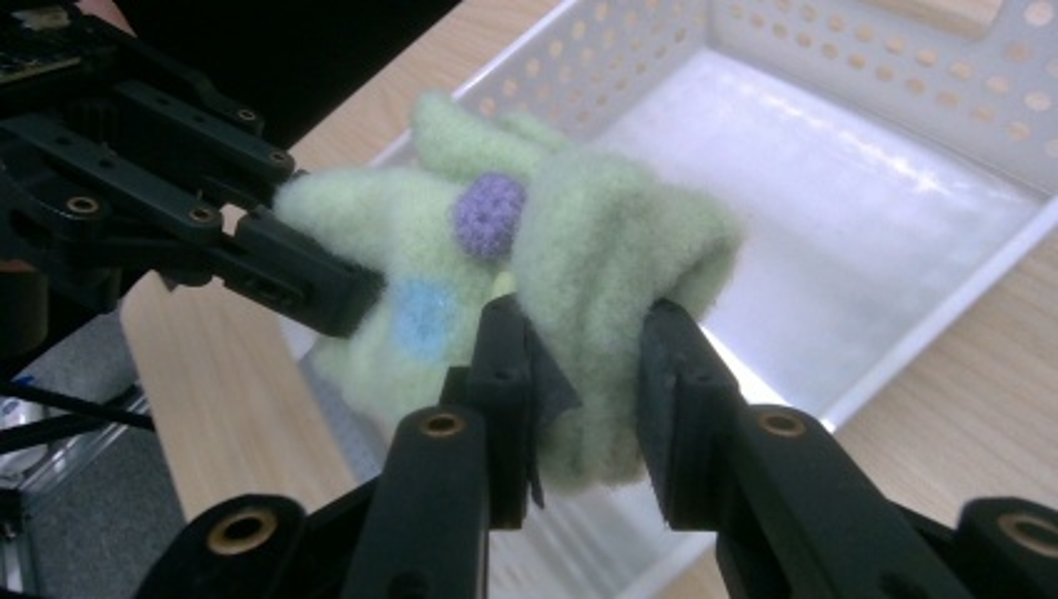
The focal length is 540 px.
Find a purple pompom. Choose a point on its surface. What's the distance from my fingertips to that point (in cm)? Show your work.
Where the fingertips would meet: at (570, 331), depth: about 11.2 cm
Purple pompom: at (487, 213), depth: about 9.6 cm
Ahead = object depth - fingertip depth = 9.6 - 11.2 = -1.6 cm
Right of the fingertips: about -1.6 cm
Down from the fingertips: about -2.2 cm
Straight-line distance = sqrt(ahead^2 + right^2 + down^2) = sqrt((-1.6)^2 + (-1.6)^2 + (-2.2)^2) = 3.2 cm
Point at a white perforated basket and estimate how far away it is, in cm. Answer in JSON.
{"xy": [854, 116], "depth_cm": 27.4}
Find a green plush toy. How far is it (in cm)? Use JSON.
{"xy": [530, 215], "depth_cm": 9.1}
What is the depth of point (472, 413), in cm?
7.0
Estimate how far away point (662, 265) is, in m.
0.089
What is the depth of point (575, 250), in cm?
8.4
